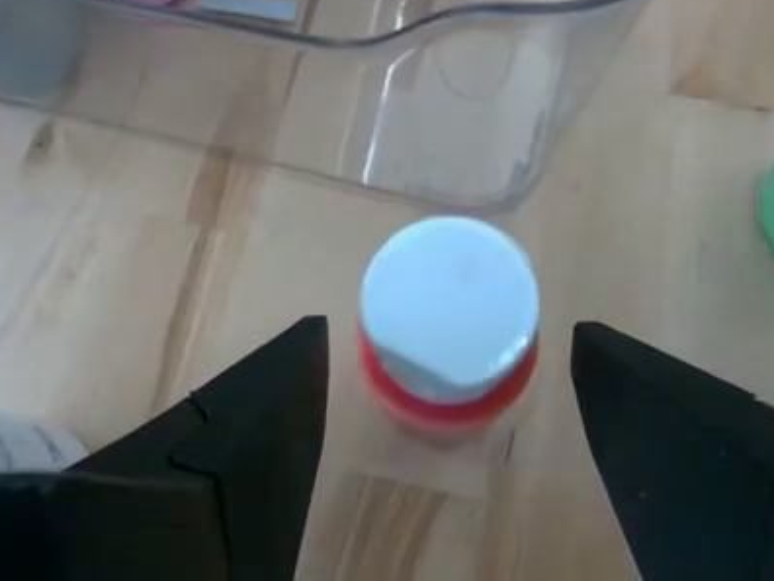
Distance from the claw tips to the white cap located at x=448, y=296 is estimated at 1.9 cm.
